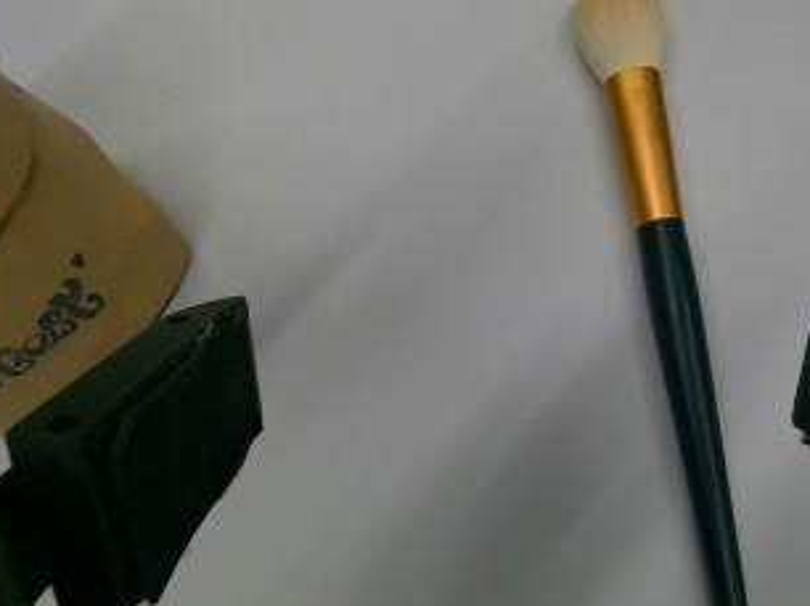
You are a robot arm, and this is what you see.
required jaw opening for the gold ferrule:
0.5 inches
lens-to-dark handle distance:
5.8 inches
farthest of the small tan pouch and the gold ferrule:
The gold ferrule
